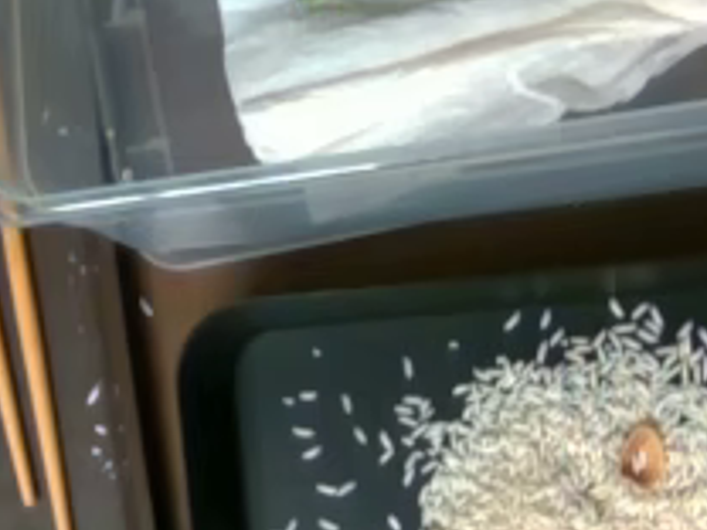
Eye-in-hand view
**I'm trying to tell which is farther from the camera, the surface at (158, 361) or the surface at (25, 76). Tell me briefly.**
Farther: the surface at (158, 361)

**The surface at (236, 321) to the surface at (158, 361), how far? Tell me briefly.**
It comes to 0.031 meters.

**More than 0.1 meters between the camera and the surface at (494, 422)? (Y/N)**
Y

**Q: distance between the surface at (671, 5) and the surface at (494, 422)? Tell me briefly.**
Estimated: 0.132 meters.

